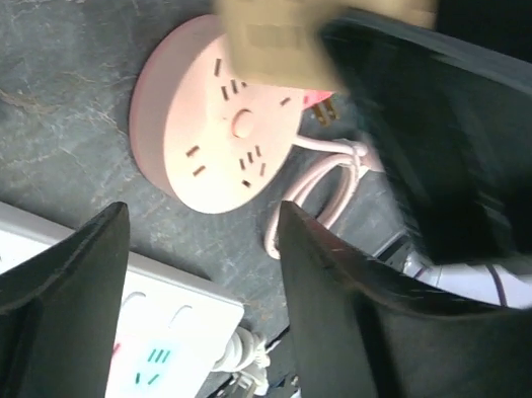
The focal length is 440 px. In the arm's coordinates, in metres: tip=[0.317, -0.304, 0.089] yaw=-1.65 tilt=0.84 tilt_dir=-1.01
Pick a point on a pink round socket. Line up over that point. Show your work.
Pink round socket: pixel (217, 125)
Spot straight below the gripper: (91, 146)
Error right in the image: about 0.052 m
Error up in the image: about 0.005 m
Image right, in the arm's axes = (cos(yaw), sin(yaw)) = (cos(-1.65), sin(-1.65)) = (-0.079, -0.997)
Image up, in the arm's axes = (-sin(yaw), cos(yaw)) = (0.997, -0.079)
Move = error right * image right + error up * image up = 0.052 * (-0.079, -0.997) + 0.005 * (0.997, -0.079) = (0.001, -0.052) m
New position = tip + move = (0.317, -0.304) + (0.001, -0.052) = (0.318, -0.356) m
Length of the move = sqrt(0.001^2 + (-0.052)^2) = 0.052 m
Lined up before moving (within 0.02 m)? 0.052 >= 0.02, so no
